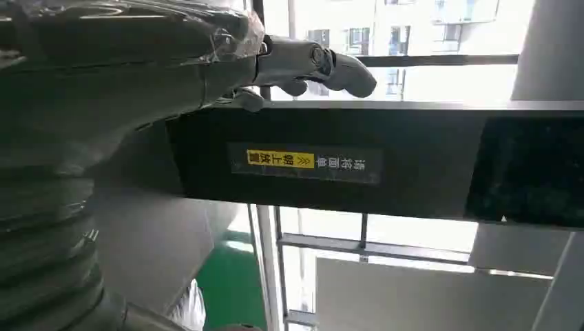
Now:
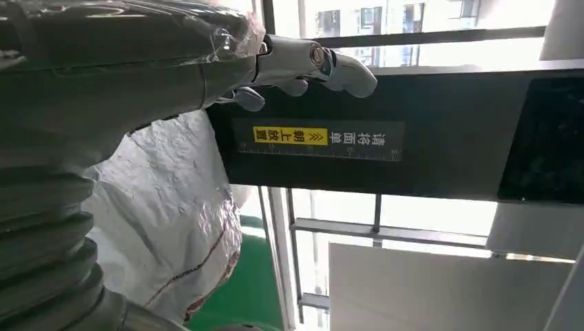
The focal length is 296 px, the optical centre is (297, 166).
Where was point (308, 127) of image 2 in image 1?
[297, 152]
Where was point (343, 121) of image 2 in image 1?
[328, 147]
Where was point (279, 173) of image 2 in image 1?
[269, 192]
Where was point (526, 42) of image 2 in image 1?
[502, 68]
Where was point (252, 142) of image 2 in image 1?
[245, 163]
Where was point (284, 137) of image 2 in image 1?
[275, 160]
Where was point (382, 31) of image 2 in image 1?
[369, 51]
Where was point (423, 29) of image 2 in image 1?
[409, 52]
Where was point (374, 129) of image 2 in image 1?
[356, 155]
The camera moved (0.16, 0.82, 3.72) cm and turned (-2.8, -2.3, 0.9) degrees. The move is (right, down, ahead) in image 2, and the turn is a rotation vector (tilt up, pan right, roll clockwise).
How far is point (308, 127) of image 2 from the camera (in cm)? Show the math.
Match in image 1: (297, 152)
Lens distortion: small
Corrected for the turn = (297, 152) rotated by (2.8, 2.3, -0.9) degrees = (309, 137)
Disparity in y = 137 - 127 = 10 px
Pixels from centre = 137 - 166 = -29 px
Depth = (focal length · move down - pixels from centre · move ahead) / disparity = (296 · 0.82 - (-29) · 3.72) / 10 = (242.72 - (-107.88)) / 10 = 350.6 / 10 = 35.1 cm
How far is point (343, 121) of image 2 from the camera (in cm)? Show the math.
Match in image 1: (328, 147)
Lens distortion: small
Corrected for the turn = (328, 147) rotated by (2.8, 2.3, -0.9) degrees = (340, 132)
Disparity in y = 132 - 121 = 11 px
Pixels from centre = 132 - 166 = -34 px
Depth = (focal length · move down - pixels from centre · move ahead) / disparity = (296 · 0.82 - (-34) · 3.72) / 11 = (242.72 - (-126.48)) / 11 = 369.2 / 11 = 33.6 cm
